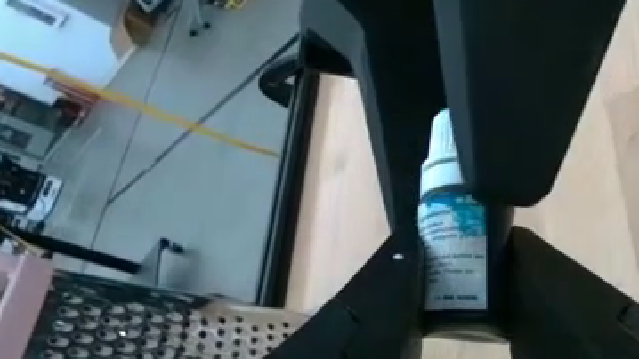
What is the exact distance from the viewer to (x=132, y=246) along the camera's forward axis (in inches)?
154.16

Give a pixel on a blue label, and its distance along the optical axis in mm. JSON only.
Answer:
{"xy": [451, 249], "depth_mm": 94}

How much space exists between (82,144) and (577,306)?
5.74 meters

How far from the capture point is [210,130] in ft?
11.00

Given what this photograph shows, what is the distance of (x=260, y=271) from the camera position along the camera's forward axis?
512 millimetres

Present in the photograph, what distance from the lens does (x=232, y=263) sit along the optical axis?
2650 millimetres

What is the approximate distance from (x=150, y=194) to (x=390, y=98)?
4.12m

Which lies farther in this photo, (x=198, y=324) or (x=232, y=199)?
(x=232, y=199)

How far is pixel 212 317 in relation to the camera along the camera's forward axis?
0.32m

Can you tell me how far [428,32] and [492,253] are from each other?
6.4cm

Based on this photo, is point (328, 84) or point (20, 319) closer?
point (20, 319)

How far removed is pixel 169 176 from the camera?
3901 mm

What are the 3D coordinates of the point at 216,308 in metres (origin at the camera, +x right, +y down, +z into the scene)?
(-0.054, 0.069, 0.326)

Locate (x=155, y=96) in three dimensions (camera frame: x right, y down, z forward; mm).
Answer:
(-1348, -699, 5040)

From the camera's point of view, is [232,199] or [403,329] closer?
[403,329]

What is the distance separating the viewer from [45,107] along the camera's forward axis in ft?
16.78

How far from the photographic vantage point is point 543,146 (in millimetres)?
77
